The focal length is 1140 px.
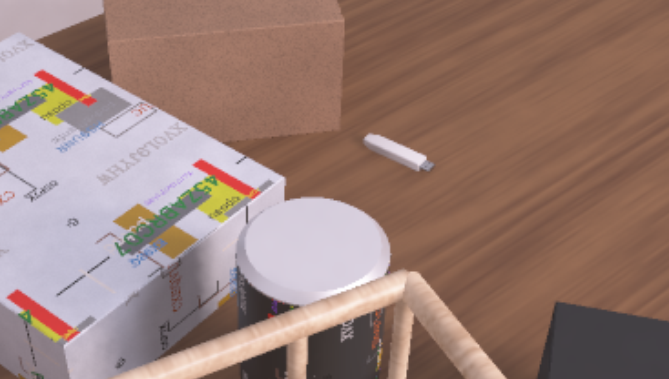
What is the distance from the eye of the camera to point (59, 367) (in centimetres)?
53.1

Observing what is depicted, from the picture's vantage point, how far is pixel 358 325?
0.475 m

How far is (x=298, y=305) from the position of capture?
1.504 ft

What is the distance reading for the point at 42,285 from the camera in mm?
544

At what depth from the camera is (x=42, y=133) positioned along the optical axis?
24.88 inches

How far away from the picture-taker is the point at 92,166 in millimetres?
612
